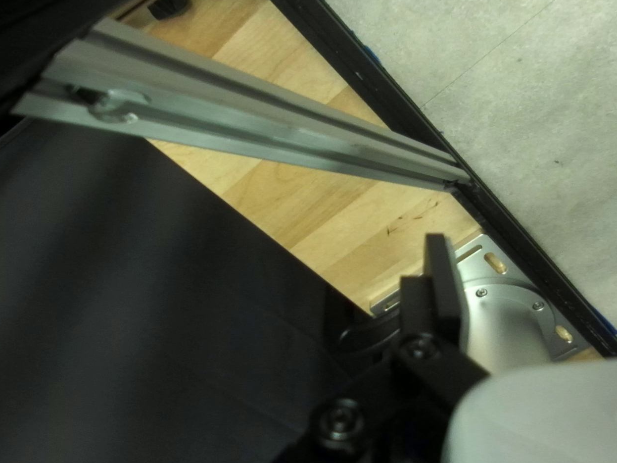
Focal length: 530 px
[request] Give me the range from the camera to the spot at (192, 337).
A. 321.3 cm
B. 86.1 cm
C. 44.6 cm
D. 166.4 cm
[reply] C. 44.6 cm
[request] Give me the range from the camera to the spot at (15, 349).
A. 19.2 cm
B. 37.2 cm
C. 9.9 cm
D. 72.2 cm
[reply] B. 37.2 cm
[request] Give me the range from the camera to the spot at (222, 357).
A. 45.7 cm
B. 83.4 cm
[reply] A. 45.7 cm
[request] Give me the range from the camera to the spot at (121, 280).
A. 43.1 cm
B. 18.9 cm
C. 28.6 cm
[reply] A. 43.1 cm
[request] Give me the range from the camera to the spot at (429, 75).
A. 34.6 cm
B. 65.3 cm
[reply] A. 34.6 cm
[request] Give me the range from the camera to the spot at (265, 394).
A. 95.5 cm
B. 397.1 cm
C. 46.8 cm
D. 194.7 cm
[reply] C. 46.8 cm
